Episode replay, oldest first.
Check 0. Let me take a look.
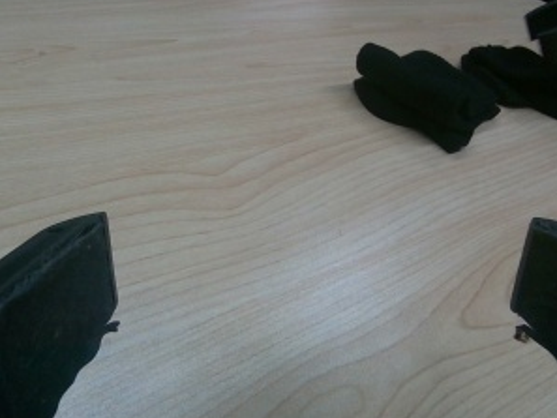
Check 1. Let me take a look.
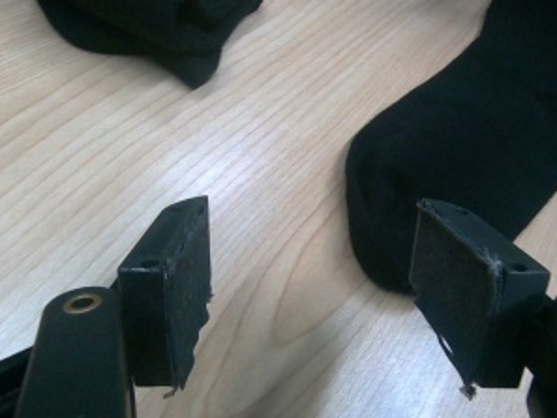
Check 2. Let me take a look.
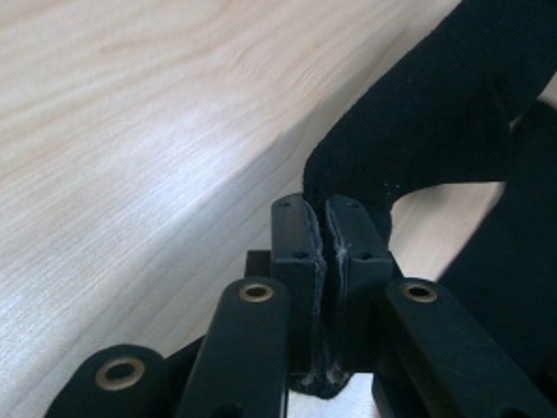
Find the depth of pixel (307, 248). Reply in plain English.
Along the camera's viewing axis, pixel (307, 248) is 0.086 m out.
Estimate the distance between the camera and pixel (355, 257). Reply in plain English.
Seen from the camera, pixel (355, 257) lies at a depth of 0.080 m.
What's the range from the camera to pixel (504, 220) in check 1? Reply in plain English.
The distance from the camera to pixel (504, 220) in check 1 is 0.159 m.
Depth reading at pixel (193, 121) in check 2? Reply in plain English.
The z-distance from the camera to pixel (193, 121) in check 2 is 0.203 m.
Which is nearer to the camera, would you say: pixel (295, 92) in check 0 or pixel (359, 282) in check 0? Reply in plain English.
Of pixel (295, 92) in check 0 and pixel (359, 282) in check 0, the shallower in depth is pixel (359, 282) in check 0.
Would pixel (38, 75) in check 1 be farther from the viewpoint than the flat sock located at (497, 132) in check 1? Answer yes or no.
No
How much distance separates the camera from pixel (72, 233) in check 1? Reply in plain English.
The distance from the camera to pixel (72, 233) in check 1 is 0.124 m.
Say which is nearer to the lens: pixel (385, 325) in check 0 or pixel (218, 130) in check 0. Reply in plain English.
Between pixel (385, 325) in check 0 and pixel (218, 130) in check 0, the one closer to the camera is pixel (385, 325) in check 0.
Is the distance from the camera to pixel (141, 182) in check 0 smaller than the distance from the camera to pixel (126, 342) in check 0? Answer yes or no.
No
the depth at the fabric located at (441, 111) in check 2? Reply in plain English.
The distance from the camera to the fabric located at (441, 111) in check 2 is 0.175 m.
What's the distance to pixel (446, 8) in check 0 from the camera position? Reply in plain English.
The distance between the lens and pixel (446, 8) in check 0 is 0.498 m.
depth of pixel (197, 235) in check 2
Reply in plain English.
As far as I can tell, pixel (197, 235) in check 2 is 0.173 m from the camera.
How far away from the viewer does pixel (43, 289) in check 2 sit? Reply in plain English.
Pixel (43, 289) in check 2 lies at roughly 0.146 m from the camera.
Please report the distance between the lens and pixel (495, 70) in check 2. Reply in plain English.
From where the picture was taken, pixel (495, 70) in check 2 is about 0.185 m away.
